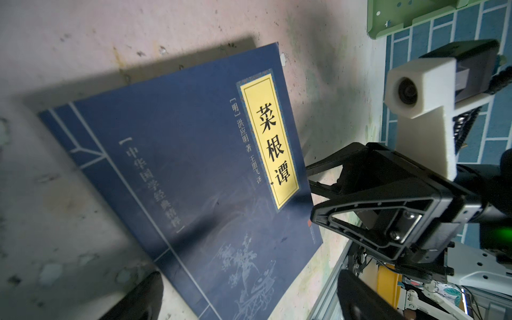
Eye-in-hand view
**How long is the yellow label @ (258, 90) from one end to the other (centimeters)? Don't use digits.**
nine centimetres

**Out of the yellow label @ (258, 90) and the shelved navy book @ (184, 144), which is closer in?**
the shelved navy book

